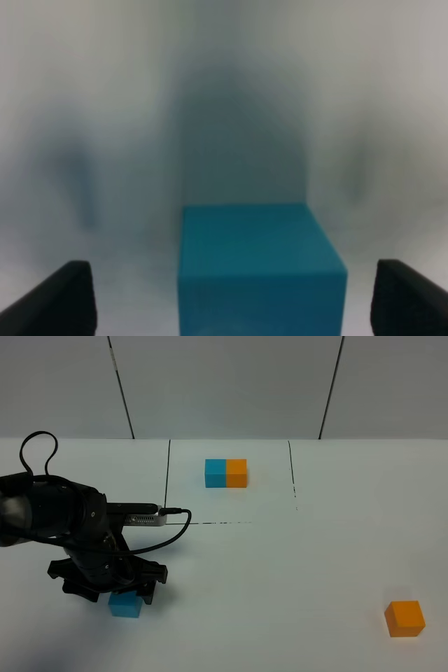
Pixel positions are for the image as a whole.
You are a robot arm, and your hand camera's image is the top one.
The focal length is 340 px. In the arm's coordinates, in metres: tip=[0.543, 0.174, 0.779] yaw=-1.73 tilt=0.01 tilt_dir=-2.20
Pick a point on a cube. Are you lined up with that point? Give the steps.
Cube: pixel (262, 269)
Where the gripper would land: (240, 244)
Offset right in the image ≈ 0.007 m
Offset up in the image ≈ -0.004 m
Image right, in the arm's axes = (cos(yaw), sin(yaw)) = (cos(-1.73), sin(-1.73)) = (-0.159, -0.987)
Image up, in the arm's axes = (-sin(yaw), cos(yaw)) = (0.987, -0.159)
Move = offset right × image right + offset up × image up = 0.007 × (-0.159, -0.987) + (-0.004) × (0.987, -0.159) = (-0.005, -0.006) m
Goal = tip + move = (0.543, 0.174) + (-0.005, -0.006) = (0.538, 0.168) m
Length of the move = √((-0.005)² + (-0.006)²) = 0.008 m
Lined up (within 0.02 m)? 0.008 < 0.02, so yes
